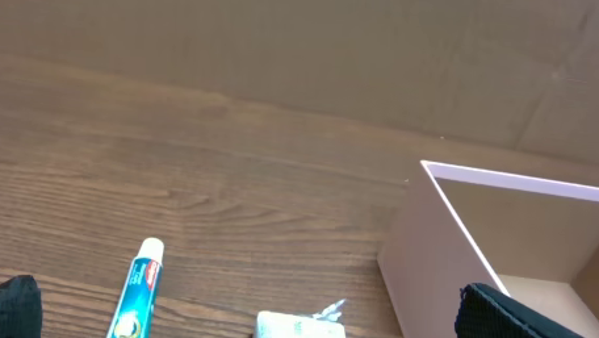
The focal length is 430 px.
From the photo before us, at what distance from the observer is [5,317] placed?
3.02 inches

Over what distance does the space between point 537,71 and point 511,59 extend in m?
0.043

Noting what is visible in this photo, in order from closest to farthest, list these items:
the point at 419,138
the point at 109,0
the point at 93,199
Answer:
1. the point at 93,199
2. the point at 109,0
3. the point at 419,138

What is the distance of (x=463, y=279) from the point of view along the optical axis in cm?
26.1

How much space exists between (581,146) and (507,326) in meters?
0.704

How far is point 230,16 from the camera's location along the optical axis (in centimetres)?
54.8

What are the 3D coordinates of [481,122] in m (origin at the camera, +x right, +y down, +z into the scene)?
(0.262, -0.068, 0.648)

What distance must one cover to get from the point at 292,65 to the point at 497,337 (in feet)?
1.747

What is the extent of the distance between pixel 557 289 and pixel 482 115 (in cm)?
29.7

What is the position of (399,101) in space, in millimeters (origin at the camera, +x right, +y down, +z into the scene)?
(141, -96, 624)

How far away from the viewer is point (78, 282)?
28.5 centimetres

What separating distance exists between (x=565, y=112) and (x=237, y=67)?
1.543 feet

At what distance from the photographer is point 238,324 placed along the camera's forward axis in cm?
29.2

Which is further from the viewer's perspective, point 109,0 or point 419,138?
point 419,138

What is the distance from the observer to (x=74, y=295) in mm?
275

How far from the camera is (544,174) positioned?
2.052 ft

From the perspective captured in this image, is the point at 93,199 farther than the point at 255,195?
No

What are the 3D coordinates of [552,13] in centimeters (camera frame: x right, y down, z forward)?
(31.8, -19.7, 56.5)

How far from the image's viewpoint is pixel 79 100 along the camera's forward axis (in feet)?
1.623

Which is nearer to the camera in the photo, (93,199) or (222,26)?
(93,199)

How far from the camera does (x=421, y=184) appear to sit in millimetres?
325

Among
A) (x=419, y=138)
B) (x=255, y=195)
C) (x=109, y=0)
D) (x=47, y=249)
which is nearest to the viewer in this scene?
(x=47, y=249)

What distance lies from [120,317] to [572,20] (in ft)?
2.035
